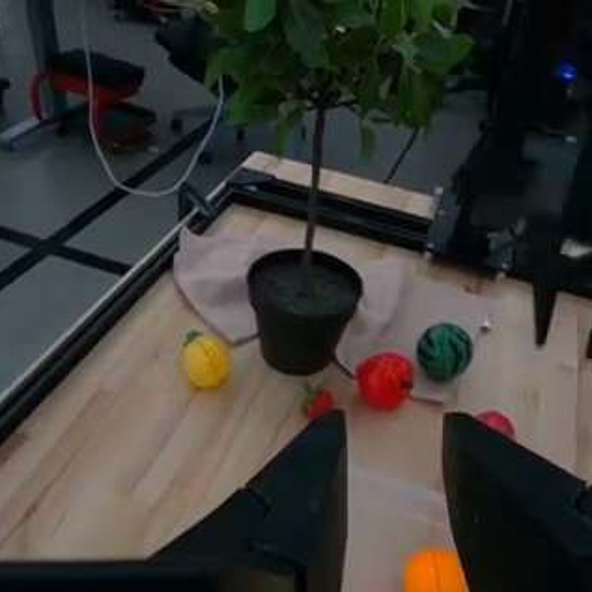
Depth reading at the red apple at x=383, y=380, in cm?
roughly 61.5 cm
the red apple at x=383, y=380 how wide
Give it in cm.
roughly 5.5 cm
